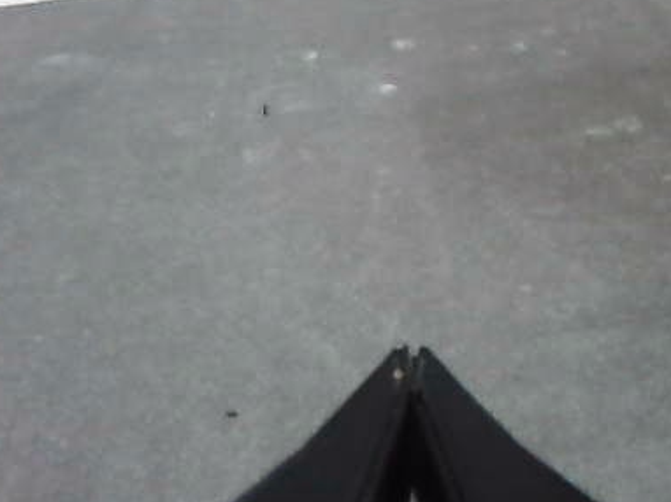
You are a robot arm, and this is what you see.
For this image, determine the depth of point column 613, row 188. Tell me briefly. 37.3 centimeters.
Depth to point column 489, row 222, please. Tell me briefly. Roughly 36.3 centimeters from the viewpoint.
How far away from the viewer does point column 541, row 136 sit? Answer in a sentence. Its depth is about 42.3 centimeters.
